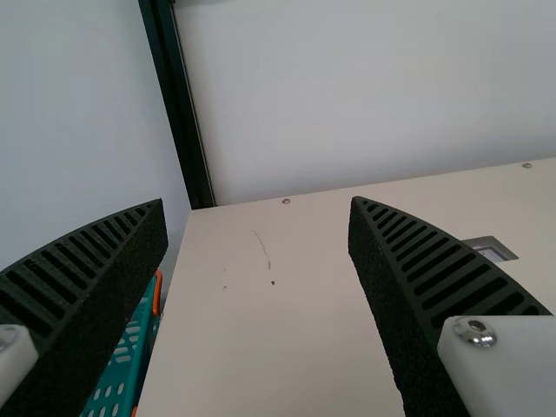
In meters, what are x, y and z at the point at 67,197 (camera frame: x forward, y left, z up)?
(0.613, 0.385, 0.010)

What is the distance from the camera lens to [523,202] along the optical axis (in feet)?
1.640

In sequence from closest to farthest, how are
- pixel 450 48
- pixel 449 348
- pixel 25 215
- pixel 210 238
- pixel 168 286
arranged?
pixel 449 348, pixel 168 286, pixel 210 238, pixel 450 48, pixel 25 215

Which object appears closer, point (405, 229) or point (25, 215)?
point (405, 229)

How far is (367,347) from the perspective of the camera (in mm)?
313

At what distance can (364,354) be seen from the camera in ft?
1.009

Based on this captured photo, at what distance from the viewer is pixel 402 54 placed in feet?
1.820

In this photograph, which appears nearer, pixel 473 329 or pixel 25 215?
pixel 473 329

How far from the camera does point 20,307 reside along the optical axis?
76 millimetres

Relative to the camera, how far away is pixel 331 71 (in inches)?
21.91

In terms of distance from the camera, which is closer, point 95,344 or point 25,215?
point 95,344

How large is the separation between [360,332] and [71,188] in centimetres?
55.2

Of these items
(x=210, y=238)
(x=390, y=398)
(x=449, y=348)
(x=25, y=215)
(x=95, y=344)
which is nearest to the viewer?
(x=449, y=348)

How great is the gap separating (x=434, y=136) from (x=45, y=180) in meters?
0.710

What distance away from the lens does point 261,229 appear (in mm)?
509

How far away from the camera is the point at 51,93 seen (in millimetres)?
531

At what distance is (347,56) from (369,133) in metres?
0.140

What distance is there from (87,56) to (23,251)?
405mm

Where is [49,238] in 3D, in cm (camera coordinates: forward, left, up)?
(64.6, 44.1, -6.8)

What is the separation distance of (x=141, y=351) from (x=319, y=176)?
0.416 metres

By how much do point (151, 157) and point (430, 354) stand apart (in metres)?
0.593

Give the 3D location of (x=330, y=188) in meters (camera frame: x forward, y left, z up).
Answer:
(0.654, -0.101, 0.029)

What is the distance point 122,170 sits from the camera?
60.0 cm
